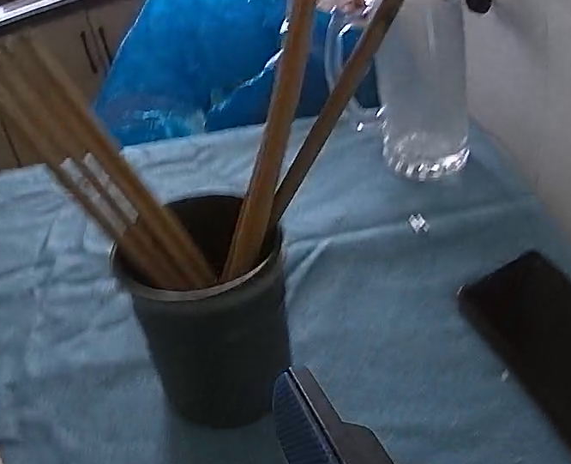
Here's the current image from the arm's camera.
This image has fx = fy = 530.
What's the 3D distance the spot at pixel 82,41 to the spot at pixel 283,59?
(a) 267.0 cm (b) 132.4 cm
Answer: (b)
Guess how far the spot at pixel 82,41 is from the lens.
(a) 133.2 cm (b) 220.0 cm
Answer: (a)
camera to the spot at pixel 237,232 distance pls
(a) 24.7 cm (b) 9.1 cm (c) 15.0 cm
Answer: (a)
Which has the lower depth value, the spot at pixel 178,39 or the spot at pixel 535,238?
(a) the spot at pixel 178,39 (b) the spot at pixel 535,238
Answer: (b)
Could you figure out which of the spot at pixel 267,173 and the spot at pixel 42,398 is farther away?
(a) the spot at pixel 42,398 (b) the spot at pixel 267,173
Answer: (a)
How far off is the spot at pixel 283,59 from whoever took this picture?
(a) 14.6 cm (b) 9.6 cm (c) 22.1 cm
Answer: (c)
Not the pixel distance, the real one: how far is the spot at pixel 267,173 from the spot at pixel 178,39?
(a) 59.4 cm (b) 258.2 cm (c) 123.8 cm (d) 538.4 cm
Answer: (a)
